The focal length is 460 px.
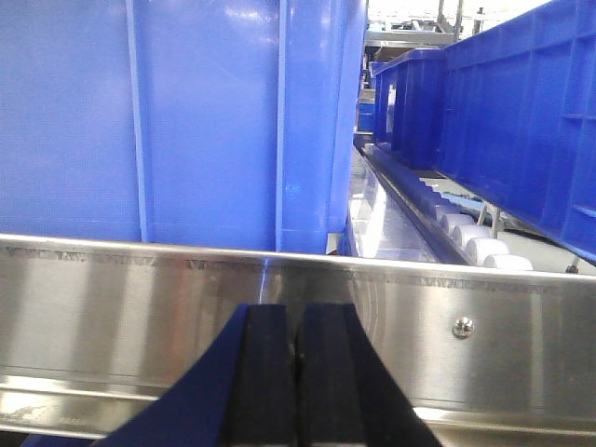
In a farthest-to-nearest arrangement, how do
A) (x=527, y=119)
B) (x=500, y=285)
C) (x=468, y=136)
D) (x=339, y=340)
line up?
(x=468, y=136) > (x=527, y=119) > (x=500, y=285) > (x=339, y=340)

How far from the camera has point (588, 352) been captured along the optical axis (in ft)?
0.697

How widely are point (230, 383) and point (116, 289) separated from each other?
6.60 inches

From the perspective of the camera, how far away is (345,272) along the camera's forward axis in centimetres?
22.1

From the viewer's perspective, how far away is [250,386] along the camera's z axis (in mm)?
80

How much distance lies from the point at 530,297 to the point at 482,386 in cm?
4.8

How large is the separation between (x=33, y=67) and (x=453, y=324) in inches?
9.47

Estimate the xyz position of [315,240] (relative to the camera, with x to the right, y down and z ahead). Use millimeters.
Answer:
(15, 20, 246)

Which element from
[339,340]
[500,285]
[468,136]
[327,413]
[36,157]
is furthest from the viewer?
[468,136]

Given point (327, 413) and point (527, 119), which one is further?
point (527, 119)

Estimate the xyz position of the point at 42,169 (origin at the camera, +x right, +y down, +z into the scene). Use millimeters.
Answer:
(-127, -17, 240)

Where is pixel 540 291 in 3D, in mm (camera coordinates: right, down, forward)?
(115, 40, 209)

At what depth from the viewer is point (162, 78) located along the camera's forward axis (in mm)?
219

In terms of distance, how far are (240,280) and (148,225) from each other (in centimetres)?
5.7

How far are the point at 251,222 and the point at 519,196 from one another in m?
0.215

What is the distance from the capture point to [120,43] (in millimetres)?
214

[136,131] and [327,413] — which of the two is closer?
[327,413]

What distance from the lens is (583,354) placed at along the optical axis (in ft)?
0.696

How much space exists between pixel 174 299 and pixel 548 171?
0.920 feet

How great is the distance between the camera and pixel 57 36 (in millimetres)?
221

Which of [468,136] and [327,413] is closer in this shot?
[327,413]

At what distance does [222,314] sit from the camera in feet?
0.753

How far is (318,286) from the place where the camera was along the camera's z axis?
0.225 m
